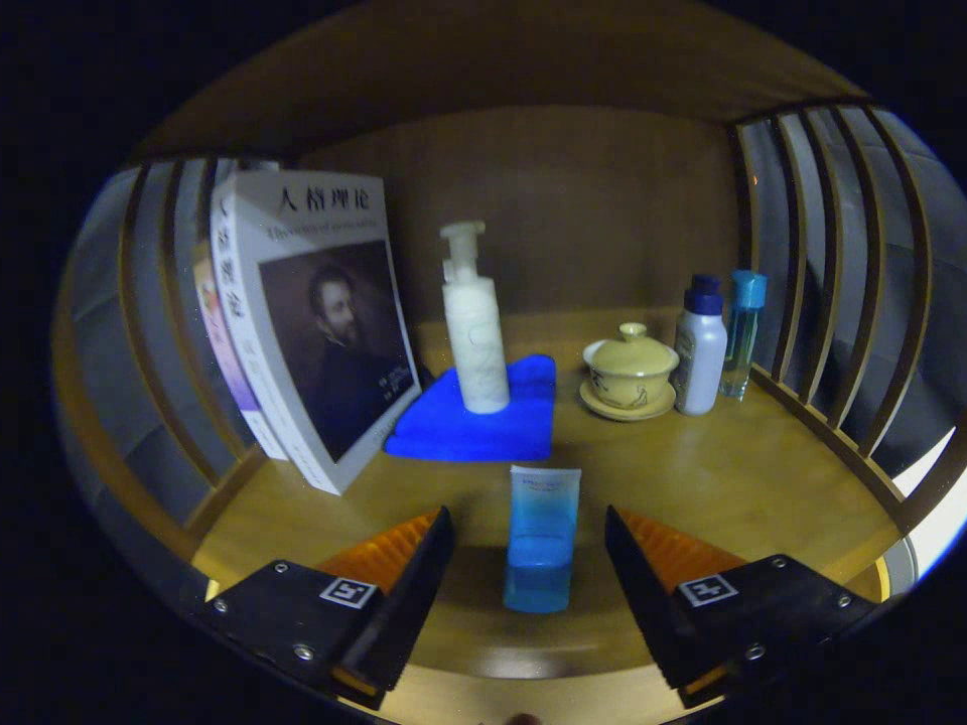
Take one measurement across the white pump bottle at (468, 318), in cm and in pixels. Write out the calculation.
Actual size ~ 4.1 cm
Opposite edges: (446, 322), (498, 314)
Size in the image = sqrt((498 - 446)**2 + (322 - 314)**2) = 53 px
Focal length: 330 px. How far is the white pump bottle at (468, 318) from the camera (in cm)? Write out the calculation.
Depth = focal length * actual size / size in the image = 330 * 4.1 / 53 = 25.5 cm
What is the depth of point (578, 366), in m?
0.38
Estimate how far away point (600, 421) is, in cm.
28.4
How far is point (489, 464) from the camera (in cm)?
24.1
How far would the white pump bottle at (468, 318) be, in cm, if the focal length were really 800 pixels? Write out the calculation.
Depth = focal length * actual size / size in the image = 800 * 4.1 / 53 = 61.9 cm
